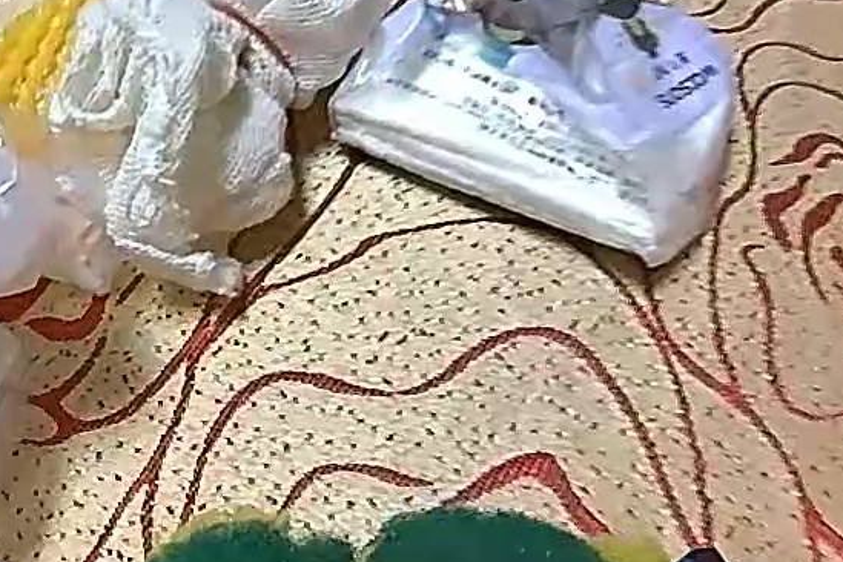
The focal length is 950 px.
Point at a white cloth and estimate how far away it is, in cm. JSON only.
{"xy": [235, 26], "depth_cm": 16.8}
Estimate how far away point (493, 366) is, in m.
0.157
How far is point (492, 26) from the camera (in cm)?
16.5
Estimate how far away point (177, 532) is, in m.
0.144
